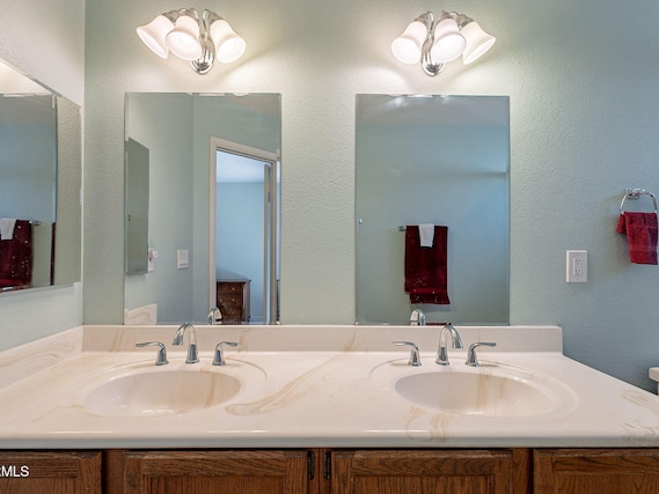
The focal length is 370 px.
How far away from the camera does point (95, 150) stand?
55.2 inches

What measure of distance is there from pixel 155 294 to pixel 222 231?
1.18 ft

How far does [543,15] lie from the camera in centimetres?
148

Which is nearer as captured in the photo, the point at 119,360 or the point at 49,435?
the point at 49,435

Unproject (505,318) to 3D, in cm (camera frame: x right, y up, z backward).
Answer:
(68, -28, -147)

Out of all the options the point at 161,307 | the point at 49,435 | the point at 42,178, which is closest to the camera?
the point at 49,435

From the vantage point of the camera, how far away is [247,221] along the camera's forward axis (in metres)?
1.45

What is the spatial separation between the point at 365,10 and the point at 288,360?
135cm

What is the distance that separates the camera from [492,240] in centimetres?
146

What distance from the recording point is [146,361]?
1278mm

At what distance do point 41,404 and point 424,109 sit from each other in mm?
1539

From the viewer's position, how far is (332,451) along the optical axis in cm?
84

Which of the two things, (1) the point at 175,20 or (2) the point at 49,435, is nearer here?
(2) the point at 49,435

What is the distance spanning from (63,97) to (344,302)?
123cm

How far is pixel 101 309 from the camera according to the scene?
140cm

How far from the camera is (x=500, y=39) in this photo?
1.47 m

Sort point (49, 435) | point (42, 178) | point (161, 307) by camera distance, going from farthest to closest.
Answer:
point (161, 307), point (42, 178), point (49, 435)

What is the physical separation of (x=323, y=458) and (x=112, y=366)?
810mm

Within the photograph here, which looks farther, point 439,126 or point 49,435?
point 439,126

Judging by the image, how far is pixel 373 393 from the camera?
3.39 ft

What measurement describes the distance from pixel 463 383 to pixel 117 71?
169cm

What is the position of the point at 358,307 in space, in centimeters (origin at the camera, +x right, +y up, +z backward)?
(11, -23, -145)

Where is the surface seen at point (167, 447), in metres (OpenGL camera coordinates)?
(-0.36, -0.44, -0.81)
